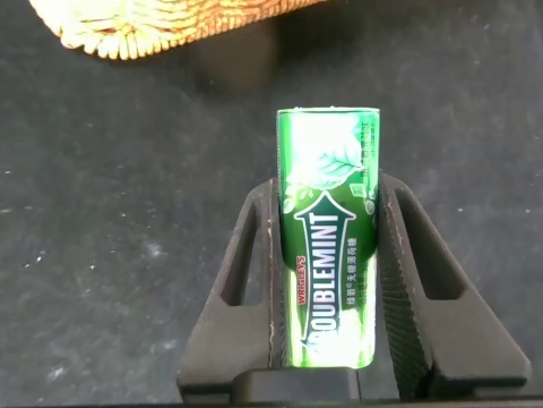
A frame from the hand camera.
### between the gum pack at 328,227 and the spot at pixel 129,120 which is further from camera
spot at pixel 129,120

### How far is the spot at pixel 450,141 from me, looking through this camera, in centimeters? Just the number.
17

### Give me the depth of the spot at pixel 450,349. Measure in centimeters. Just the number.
7

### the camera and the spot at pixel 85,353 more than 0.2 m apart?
no

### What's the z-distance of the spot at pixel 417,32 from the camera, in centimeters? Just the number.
17

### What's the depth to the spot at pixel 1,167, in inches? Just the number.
5

